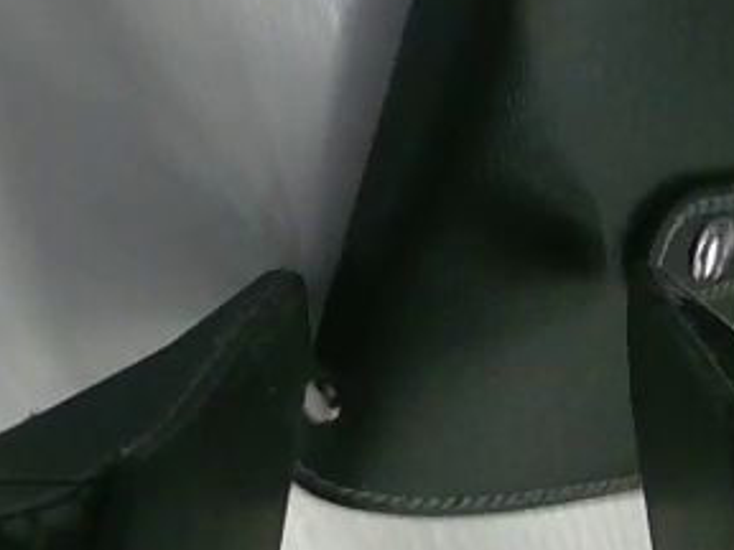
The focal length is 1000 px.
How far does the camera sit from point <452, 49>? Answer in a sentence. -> The depth of point <452, 49> is 13.4 cm.
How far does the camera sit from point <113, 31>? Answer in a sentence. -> The depth of point <113, 31> is 12.4 cm.
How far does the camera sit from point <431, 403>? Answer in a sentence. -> The depth of point <431, 403> is 16.1 cm.
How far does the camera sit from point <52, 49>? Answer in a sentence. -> The depth of point <52, 49> is 12.2 cm.
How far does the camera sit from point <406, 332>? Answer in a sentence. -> The depth of point <406, 332> is 15.2 cm.
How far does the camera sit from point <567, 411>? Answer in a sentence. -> The depth of point <567, 411> is 17.4 cm.
